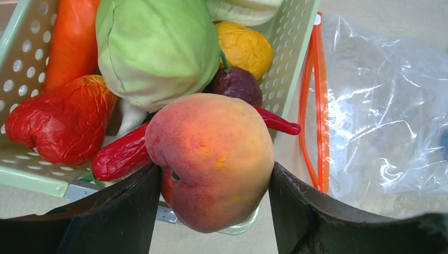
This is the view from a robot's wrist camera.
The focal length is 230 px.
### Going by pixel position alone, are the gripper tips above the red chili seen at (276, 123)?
no

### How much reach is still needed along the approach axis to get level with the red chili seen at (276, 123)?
3.8 cm

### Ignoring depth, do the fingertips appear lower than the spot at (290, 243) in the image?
no

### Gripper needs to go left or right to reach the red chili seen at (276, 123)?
right

